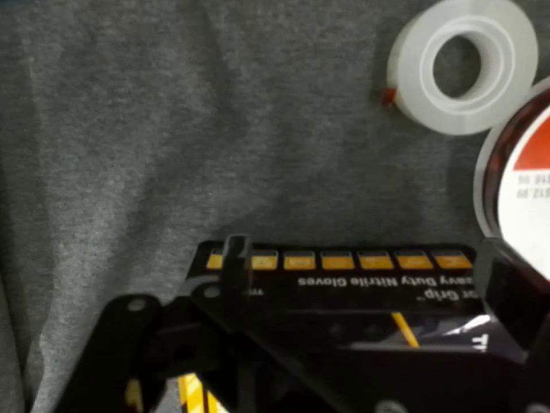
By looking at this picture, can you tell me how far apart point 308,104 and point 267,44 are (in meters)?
0.032

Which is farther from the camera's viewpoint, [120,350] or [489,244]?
[489,244]

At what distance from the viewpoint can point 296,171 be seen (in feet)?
0.677

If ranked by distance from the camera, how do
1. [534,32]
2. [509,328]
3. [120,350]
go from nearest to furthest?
[120,350]
[509,328]
[534,32]

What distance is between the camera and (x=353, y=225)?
8.42 inches

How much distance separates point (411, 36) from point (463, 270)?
104mm

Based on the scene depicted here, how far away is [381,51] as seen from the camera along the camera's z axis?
191mm

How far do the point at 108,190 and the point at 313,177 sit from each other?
10.0 cm

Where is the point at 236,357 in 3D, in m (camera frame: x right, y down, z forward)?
(-0.009, 0.034, 0.096)

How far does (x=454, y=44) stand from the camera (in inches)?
7.39

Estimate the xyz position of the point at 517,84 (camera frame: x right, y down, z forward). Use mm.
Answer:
(109, -55, 185)

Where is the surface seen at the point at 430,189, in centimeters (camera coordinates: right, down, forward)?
(7.8, -0.9, 20.9)

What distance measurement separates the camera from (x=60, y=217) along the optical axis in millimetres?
212

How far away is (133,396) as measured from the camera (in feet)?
0.266

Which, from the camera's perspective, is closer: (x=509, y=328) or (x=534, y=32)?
(x=509, y=328)

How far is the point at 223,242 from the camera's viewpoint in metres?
0.213

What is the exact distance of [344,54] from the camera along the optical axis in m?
0.191

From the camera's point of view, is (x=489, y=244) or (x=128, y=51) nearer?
(x=489, y=244)

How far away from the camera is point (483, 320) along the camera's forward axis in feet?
0.518

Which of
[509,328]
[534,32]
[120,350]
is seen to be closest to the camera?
[120,350]

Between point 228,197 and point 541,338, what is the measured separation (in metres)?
0.149

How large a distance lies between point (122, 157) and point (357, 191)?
0.116 m

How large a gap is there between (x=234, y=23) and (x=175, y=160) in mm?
68
